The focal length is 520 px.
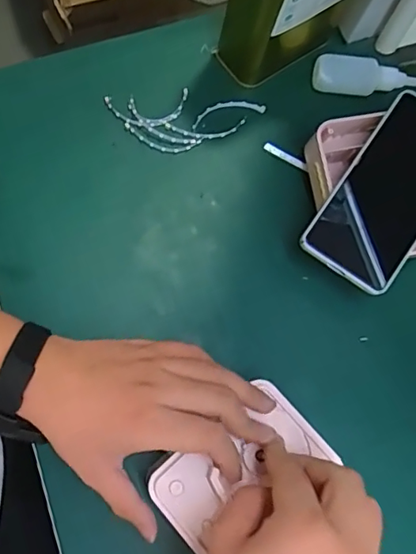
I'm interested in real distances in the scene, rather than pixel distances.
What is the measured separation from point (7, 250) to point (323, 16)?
1.252ft

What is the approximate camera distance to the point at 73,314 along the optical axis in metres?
0.460

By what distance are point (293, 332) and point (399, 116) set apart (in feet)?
0.688

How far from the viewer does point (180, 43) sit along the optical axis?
51.6cm

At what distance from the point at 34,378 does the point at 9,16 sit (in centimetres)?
135.2

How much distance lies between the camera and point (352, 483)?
34.6 centimetres

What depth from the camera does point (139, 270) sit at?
1.542 ft

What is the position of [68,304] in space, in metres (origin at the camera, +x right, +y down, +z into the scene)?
(-0.129, 0.025, 0.461)

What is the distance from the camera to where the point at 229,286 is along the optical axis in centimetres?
47.8

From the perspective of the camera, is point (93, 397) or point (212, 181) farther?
point (212, 181)

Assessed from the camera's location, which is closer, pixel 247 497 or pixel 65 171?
pixel 247 497

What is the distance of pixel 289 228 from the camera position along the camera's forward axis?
19.22 inches

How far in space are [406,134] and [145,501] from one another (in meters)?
0.366

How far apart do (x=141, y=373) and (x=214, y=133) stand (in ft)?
0.837

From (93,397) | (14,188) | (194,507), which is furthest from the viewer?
(14,188)

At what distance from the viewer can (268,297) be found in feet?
1.596

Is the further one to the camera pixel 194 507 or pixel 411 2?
pixel 411 2

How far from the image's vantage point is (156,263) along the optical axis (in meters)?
0.471

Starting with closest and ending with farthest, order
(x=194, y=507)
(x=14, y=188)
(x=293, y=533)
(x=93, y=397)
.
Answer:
(x=293, y=533) → (x=93, y=397) → (x=194, y=507) → (x=14, y=188)

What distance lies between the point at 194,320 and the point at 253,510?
0.177m

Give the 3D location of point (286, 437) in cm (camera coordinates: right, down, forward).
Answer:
(5.7, 12.1, 40.6)

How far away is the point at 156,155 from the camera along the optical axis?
492mm

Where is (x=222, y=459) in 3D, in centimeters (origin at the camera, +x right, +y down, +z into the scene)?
(0.9, 12.8, 37.0)
